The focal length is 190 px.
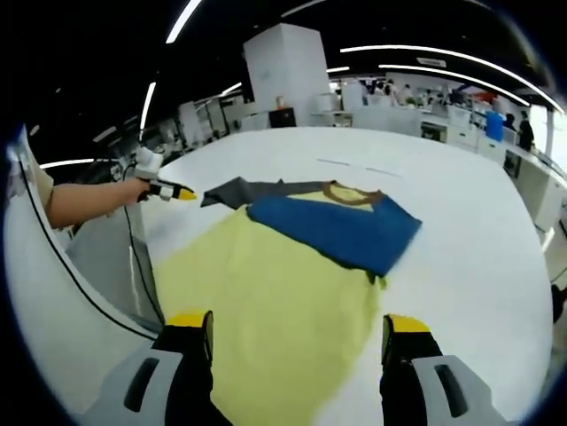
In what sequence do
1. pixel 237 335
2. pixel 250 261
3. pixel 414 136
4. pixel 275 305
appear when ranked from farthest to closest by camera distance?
pixel 414 136, pixel 250 261, pixel 275 305, pixel 237 335

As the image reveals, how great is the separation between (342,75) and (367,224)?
21.185ft

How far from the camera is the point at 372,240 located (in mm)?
262

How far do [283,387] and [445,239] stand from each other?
0.309 meters

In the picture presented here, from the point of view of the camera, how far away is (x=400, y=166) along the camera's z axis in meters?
0.476

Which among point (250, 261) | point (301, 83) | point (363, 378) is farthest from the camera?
point (301, 83)

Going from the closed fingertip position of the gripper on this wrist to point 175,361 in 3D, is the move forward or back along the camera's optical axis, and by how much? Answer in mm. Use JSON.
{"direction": "back", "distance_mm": 81}

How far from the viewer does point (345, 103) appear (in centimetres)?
208.1

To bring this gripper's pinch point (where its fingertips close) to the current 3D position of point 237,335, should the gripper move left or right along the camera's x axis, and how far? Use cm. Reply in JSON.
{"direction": "left", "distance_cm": 7.5}

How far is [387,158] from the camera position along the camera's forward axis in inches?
21.16

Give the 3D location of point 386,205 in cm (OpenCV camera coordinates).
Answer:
(17.7, -4.2, 32.3)

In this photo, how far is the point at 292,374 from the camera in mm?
142

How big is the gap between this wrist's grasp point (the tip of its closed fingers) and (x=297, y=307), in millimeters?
86

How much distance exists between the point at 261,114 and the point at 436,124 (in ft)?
6.311

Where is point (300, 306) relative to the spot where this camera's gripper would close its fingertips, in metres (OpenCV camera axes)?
(-0.002, 0.036, 0.077)

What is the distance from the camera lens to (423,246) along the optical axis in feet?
0.778

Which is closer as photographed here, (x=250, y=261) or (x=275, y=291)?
(x=275, y=291)

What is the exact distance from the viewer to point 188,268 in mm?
286

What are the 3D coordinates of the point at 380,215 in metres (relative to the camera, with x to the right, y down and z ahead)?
(0.154, -0.022, 0.306)

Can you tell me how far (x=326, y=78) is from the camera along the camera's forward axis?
2.632 meters

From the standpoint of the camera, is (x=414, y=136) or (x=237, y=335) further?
(x=414, y=136)

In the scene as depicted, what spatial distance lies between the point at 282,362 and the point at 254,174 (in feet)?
1.796

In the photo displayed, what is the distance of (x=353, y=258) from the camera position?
0.792ft

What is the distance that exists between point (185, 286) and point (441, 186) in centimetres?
58.9

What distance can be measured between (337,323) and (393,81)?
6.099 metres

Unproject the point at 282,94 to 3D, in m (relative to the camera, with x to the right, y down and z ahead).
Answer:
(-0.178, -2.160, 2.498)

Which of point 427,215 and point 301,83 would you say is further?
point 301,83
